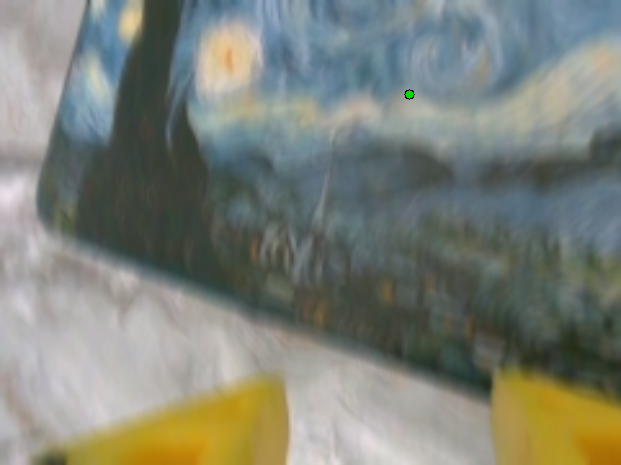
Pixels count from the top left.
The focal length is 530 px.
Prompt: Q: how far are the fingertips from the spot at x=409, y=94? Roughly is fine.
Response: About 7 cm straight-line.

